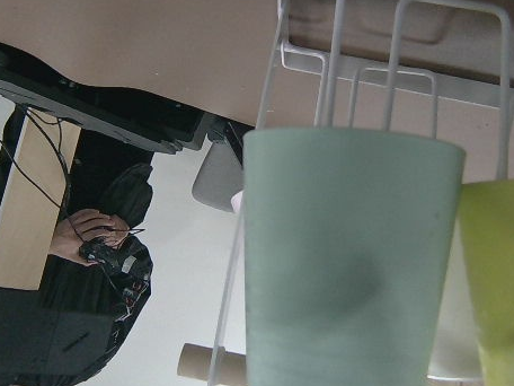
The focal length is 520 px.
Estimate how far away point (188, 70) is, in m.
0.405
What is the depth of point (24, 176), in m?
0.995
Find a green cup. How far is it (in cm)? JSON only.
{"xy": [352, 208], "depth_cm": 14.4}
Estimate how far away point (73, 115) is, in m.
0.551
